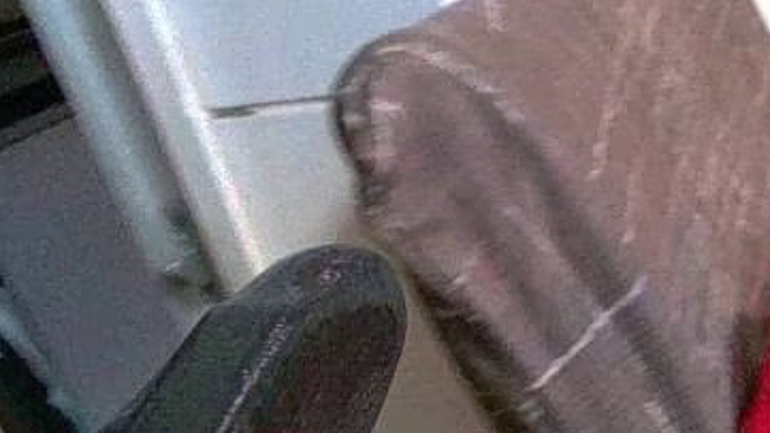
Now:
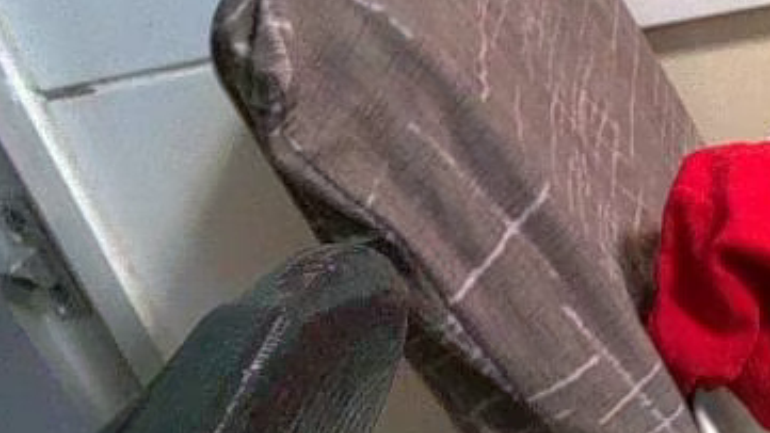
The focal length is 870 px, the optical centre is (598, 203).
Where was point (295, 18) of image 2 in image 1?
[402, 99]
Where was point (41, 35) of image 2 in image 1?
[211, 60]
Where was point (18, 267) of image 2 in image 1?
[177, 265]
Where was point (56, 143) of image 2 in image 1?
[219, 158]
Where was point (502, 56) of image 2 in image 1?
[628, 120]
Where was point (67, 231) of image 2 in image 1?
[217, 238]
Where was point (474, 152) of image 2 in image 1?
[571, 240]
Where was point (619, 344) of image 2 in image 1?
out of view
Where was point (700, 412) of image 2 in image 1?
out of view
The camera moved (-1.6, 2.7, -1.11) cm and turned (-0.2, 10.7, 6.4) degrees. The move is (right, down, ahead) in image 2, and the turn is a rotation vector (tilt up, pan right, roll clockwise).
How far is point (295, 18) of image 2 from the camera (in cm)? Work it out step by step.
Match in image 1: (402, 99)
Lens distortion: small
Without the rotation = (402, 99) rotated by (0.2, -10.7, -6.4) degrees = (210, 123)
Shift in y = 123 − 18 = 105 px
Pixels from centre = 123 − 203 = -80 px
Depth = (focal length × move down − pixels from centre × move ahead) / shift = (870 × 2.7 − (-80) × (-1.11)) / 105 = (2349 − 88.8) / 105 = 2260.2 / 105 = 21.5 cm
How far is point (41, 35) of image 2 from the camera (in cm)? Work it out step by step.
Match in image 1: (211, 60)
Lens distortion: small
Without the rotation = (211, 60) rotated by (0.2, -10.7, -6.4) degrees = (-20, 99)
Shift in y = 99 − 35 = 64 px
Pixels from centre = 99 − 203 = -104 px
Depth = (focal length × move down − pixels from centre × move ahead) / shift = (870 × 2.7 − (-104) × (-1.11)) / 64 = (2349 − 115.44) / 64 = 2233.56 / 64 = 34.9 cm
